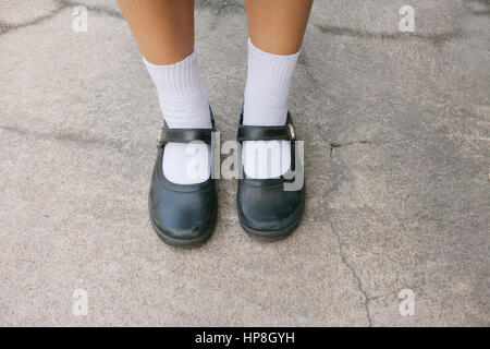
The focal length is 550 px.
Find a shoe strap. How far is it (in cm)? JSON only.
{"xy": [267, 132], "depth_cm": 75.7}
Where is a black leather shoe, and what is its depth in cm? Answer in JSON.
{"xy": [182, 200], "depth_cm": 74.5}
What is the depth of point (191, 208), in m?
0.740
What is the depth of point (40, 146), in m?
0.853
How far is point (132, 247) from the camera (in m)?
0.758
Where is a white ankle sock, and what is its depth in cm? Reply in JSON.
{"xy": [267, 111], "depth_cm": 75.0}
